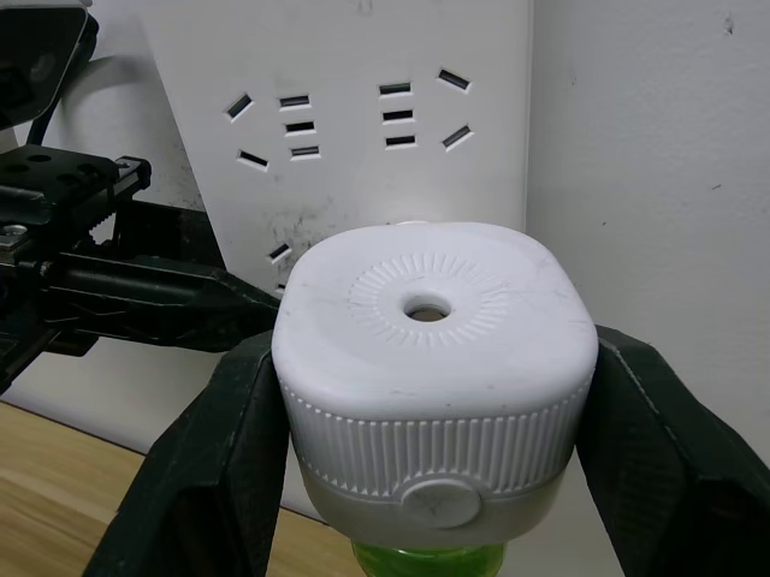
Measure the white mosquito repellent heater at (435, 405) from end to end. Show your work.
True size: about 6.4 cm
Edge pixels: (435, 224), (435, 547)
Size in pixels = 547 - 224 = 323 px
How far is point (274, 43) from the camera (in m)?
0.100
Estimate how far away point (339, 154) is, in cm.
11.3
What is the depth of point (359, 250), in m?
0.099
